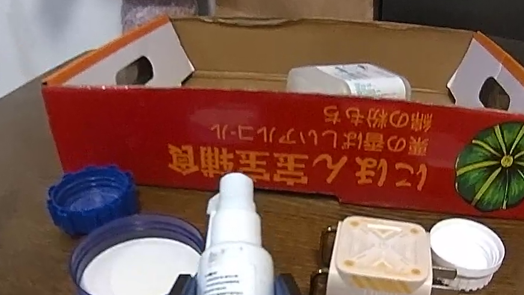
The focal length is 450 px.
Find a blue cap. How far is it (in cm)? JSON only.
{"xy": [91, 197], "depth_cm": 26.0}
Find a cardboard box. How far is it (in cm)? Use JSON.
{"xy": [181, 102], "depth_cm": 24.9}
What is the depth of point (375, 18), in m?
0.48
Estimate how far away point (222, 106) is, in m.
0.24
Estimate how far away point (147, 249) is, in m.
0.23
